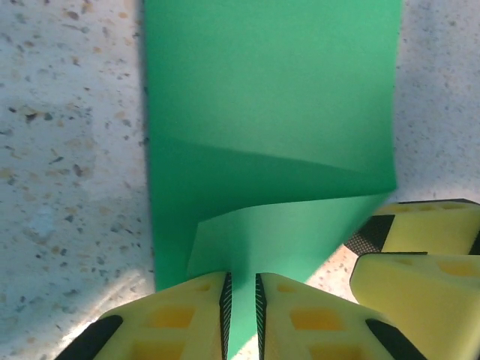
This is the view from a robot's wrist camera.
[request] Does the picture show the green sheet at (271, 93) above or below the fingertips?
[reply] In the picture, the green sheet at (271, 93) is above the fingertips.
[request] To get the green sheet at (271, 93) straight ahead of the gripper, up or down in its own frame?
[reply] Go up.
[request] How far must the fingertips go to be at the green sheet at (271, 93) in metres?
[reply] My estimate: 0.079 m.
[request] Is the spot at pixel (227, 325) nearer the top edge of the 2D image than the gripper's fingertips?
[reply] No.
